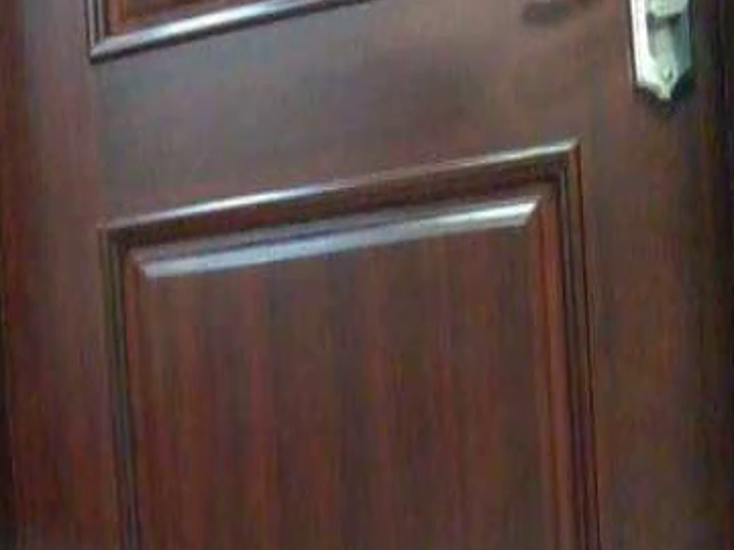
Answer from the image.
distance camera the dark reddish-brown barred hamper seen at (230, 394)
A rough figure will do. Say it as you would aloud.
No dark reddish-brown barred hamper visible.
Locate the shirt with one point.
Shirt not visible.
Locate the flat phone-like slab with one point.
Can't see any flat phone-like slab.
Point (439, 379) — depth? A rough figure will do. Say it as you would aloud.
Fifty-nine centimetres.
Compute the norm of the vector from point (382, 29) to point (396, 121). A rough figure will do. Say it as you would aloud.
Six centimetres.
